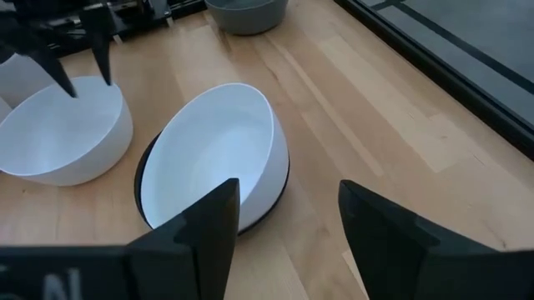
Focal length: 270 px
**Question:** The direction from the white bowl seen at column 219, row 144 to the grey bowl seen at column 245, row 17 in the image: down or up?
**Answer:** up

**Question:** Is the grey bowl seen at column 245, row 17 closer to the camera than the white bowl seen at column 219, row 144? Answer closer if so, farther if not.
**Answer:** farther

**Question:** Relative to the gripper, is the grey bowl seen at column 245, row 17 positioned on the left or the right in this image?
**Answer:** left

